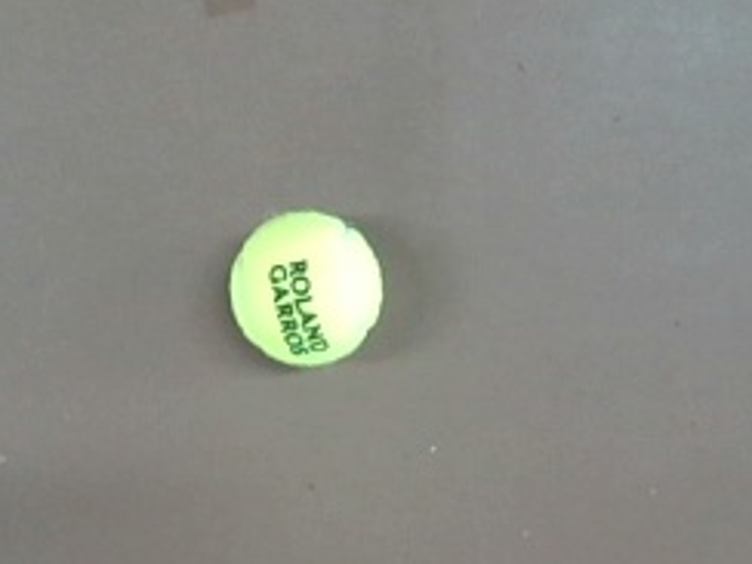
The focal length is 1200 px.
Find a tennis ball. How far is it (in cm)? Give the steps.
Pixel: (306, 288)
Opposite edges: (306, 214), (306, 365)
Apparent size = 365 - 214 = 151 px
Real size ≈ 6.8 cm
Distance from the camera = focal length · real size / apparent size = 1200 · 6.8 / 151 = 54.0 cm
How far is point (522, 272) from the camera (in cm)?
56.6
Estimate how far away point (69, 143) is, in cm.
55.7
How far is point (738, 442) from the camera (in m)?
0.580
